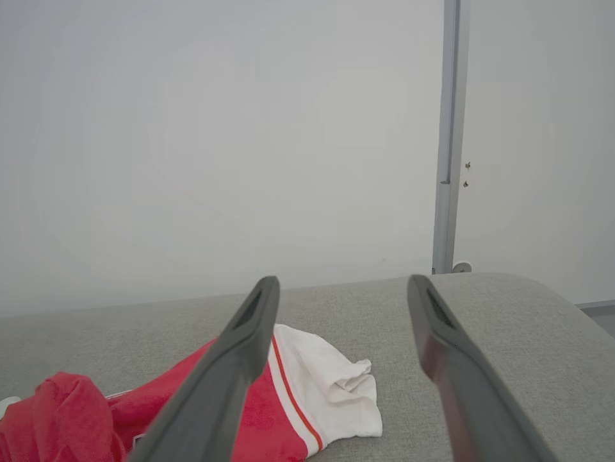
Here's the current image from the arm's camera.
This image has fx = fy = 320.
> quick check: point (372, 395) or point (0, 204) closer to cam?
[A] point (0, 204)
[B] point (372, 395)
[B] point (372, 395)
> Distance of point (313, 183) from the lens?
[A] 0.298 meters
[B] 2.165 meters
[C] 0.577 meters
[D] 1.117 meters
[C] 0.577 meters
> Compute the depth of point (341, 70) in camera coordinates.
[A] 1.165 meters
[B] 1.759 meters
[C] 0.511 meters
[D] 0.771 meters
[C] 0.511 meters
> What is the distance between the camera and point (40, 242)?
[A] 1.208 meters
[B] 0.614 meters
[B] 0.614 meters
